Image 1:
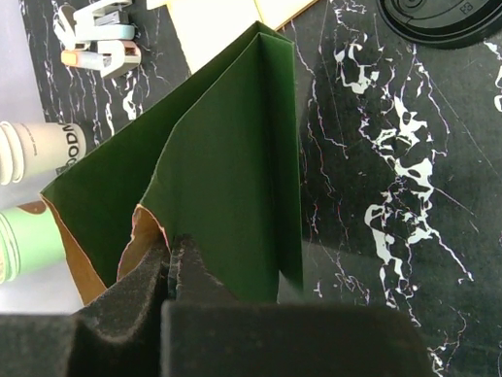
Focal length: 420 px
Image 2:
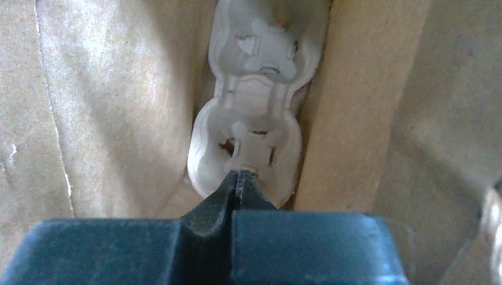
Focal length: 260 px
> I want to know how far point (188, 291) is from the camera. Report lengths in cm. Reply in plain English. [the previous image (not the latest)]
Approximately 9.0 centimetres.
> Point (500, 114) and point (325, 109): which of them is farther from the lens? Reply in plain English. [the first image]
point (325, 109)
